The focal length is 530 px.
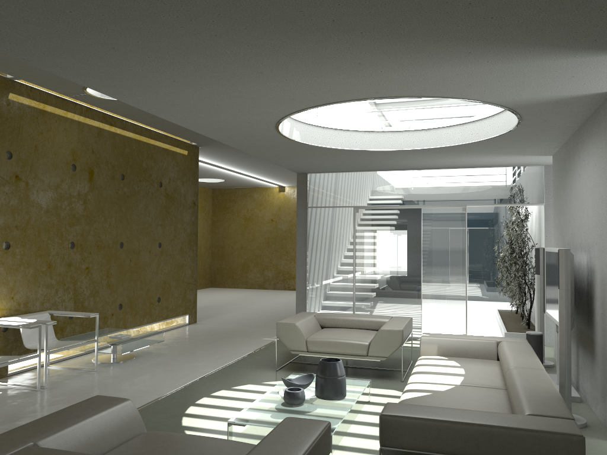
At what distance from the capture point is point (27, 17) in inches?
111

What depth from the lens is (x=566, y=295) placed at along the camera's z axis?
14.5 ft

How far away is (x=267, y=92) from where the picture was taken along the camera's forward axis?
13.7ft

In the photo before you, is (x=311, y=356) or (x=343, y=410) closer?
(x=343, y=410)

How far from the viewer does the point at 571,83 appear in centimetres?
390

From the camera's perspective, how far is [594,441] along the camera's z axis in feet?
13.2

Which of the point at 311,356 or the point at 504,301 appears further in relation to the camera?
the point at 504,301

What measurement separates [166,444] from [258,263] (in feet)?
46.4

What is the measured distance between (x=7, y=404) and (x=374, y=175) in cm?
599

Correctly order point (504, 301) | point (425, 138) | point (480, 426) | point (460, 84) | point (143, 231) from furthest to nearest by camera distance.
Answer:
point (504, 301)
point (143, 231)
point (425, 138)
point (460, 84)
point (480, 426)

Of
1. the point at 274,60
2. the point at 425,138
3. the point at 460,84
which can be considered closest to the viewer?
the point at 274,60

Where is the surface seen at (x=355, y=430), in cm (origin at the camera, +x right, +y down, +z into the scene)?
(42, 163, 422)

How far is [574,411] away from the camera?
474cm

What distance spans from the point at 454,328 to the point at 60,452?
6.80m

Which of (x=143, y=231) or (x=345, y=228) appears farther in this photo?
(x=345, y=228)

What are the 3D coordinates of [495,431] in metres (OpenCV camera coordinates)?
(0.98, 1.04, 2.68)

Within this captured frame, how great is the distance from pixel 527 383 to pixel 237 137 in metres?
3.93

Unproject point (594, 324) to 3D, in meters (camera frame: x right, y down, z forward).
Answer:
(2.61, 0.87, 4.72)

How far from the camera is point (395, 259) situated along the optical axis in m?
8.46

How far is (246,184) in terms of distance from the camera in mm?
16288

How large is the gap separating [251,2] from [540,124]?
146 inches

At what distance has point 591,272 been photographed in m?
4.81

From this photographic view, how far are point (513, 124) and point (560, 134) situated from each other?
731 millimetres
